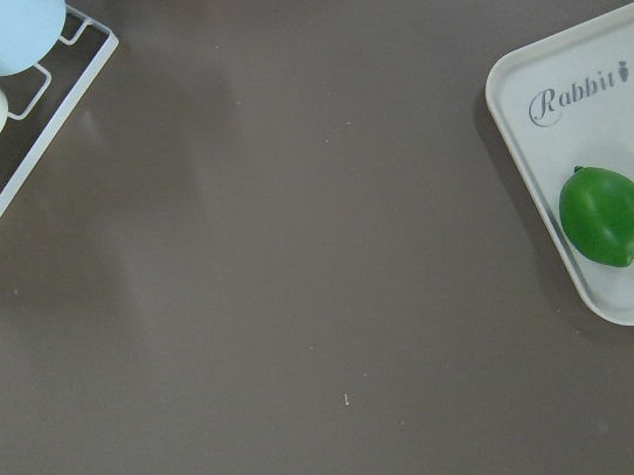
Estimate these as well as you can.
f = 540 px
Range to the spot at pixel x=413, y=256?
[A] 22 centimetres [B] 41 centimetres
B
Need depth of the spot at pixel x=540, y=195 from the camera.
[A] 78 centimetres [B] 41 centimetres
B
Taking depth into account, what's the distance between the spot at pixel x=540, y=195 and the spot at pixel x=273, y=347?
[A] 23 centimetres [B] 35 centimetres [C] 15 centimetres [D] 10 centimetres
A
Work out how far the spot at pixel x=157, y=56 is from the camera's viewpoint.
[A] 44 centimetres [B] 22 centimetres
A
